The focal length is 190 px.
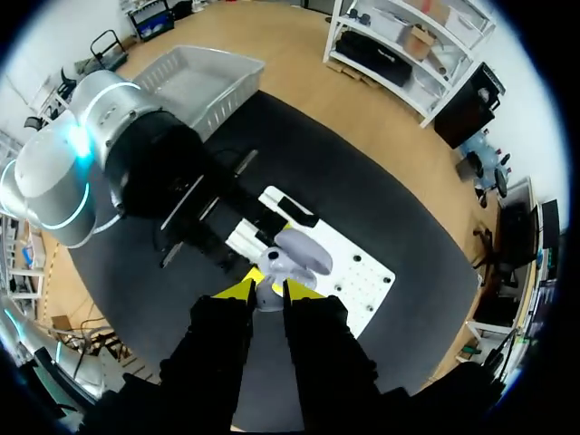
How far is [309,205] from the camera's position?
1.096ft

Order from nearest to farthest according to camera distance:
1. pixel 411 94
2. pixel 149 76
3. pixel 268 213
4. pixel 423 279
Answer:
1. pixel 268 213
2. pixel 423 279
3. pixel 149 76
4. pixel 411 94

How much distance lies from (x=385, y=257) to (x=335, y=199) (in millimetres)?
149

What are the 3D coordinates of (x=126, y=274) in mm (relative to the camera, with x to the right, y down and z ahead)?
(-309, 128, 287)

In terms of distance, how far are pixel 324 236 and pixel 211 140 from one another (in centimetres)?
28.9

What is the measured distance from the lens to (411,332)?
27.9cm

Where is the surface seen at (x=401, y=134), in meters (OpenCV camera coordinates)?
(1.018, -0.638, 1.255)

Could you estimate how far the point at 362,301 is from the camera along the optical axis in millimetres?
292

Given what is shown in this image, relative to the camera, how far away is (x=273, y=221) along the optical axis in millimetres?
152

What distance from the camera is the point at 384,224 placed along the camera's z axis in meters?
0.330

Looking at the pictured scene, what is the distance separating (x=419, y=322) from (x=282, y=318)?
311 millimetres

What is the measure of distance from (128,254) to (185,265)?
0.141m

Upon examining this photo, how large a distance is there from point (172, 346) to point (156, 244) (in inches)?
8.16

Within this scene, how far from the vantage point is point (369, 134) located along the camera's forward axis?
4.067 feet

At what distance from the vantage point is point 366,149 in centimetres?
121.4

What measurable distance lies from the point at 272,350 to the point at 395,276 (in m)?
0.268

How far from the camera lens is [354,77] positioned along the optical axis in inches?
53.04

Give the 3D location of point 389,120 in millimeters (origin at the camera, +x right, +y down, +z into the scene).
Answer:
(937, -771, 1282)

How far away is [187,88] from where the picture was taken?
402 millimetres

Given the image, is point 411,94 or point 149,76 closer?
point 149,76

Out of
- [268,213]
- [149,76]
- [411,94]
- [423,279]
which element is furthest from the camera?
[411,94]

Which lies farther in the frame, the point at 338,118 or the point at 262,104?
the point at 338,118

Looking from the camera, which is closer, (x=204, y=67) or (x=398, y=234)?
(x=398, y=234)
